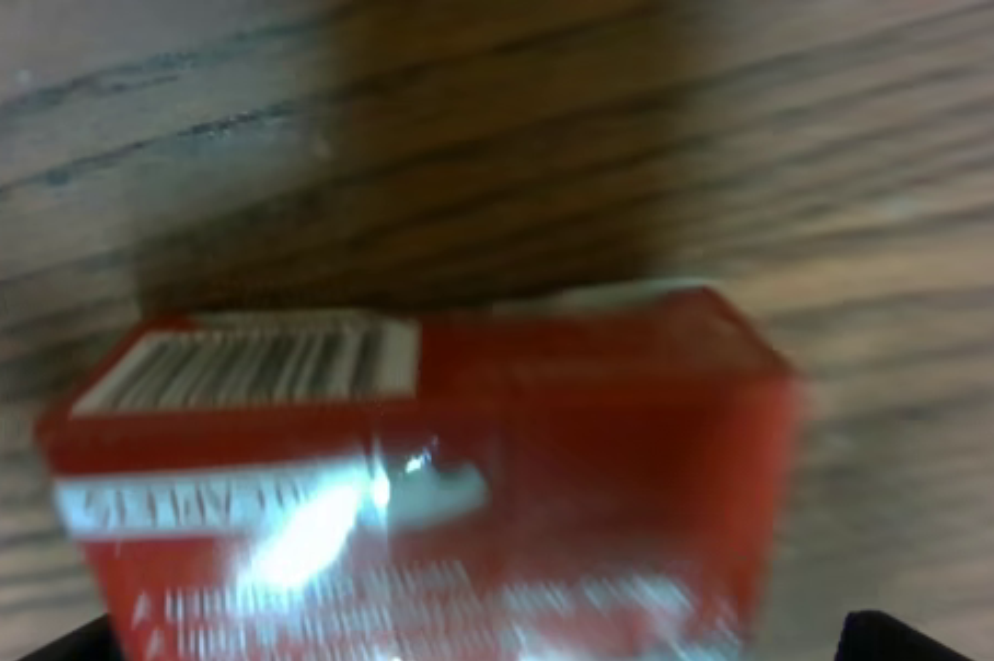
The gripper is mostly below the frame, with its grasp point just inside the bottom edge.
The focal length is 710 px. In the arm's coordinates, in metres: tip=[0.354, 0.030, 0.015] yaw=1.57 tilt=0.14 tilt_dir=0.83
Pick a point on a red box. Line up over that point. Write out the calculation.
Red box: at (417, 515)
Where the gripper would land: (484, 651)
Offset right in the picture ≈ -0.008 m
Offset up in the picture ≈ 0.033 m
Picture right, in the arm's axes = (cos(yaw), sin(yaw)) = (cos(1.57), sin(1.57)) = (0.001, 1.000)
Picture up, in the arm's axes = (-sin(yaw), cos(yaw)) = (-1.000, 0.001)
Move = offset right × picture right + offset up × picture up = -0.008 × (0.001, 1.000) + 0.033 × (-1.000, 0.001) = (-0.033, -0.008) m
Goal = tip + move = (0.354, 0.030) + (-0.033, -0.008) = (0.321, 0.022) m
Length of the move = √((-0.033)² + (-0.008)²) = 0.034 m
Lined up before moving (within 0.02 m)? 0.034 ≥ 0.02, so no
